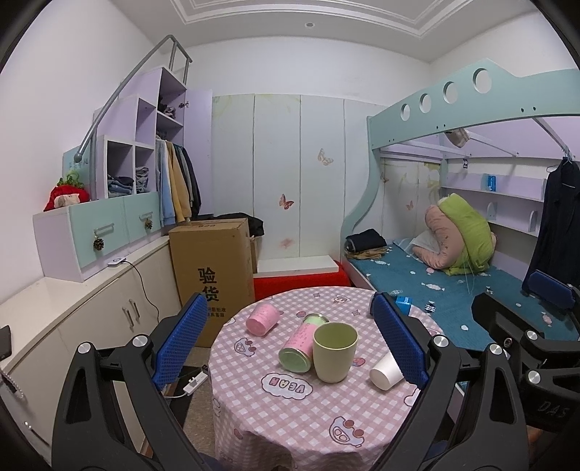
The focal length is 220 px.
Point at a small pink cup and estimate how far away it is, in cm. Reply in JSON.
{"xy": [264, 316], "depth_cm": 50.7}
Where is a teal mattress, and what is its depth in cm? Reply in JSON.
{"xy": [397, 274], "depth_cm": 143.8}
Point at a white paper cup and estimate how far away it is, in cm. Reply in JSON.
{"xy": [385, 373], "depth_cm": 29.9}
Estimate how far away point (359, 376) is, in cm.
35.5
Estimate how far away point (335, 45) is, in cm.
161.7
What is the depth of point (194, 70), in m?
1.548
